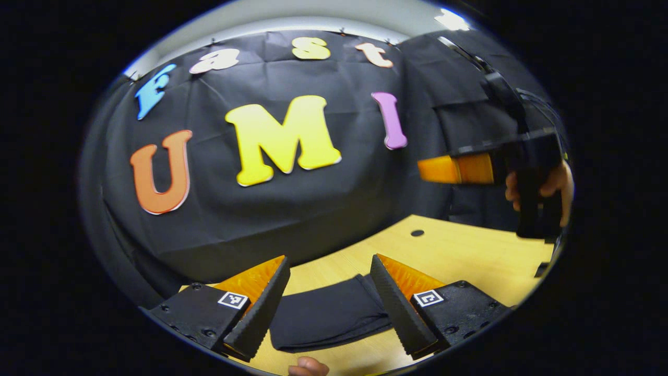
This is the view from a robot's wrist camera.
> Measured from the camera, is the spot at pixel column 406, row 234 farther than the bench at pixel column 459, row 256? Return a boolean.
True
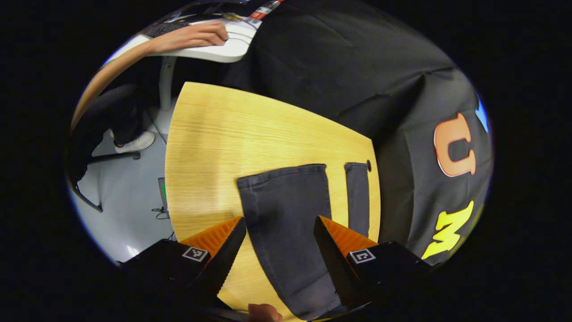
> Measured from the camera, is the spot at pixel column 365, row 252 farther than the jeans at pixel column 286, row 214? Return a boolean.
False
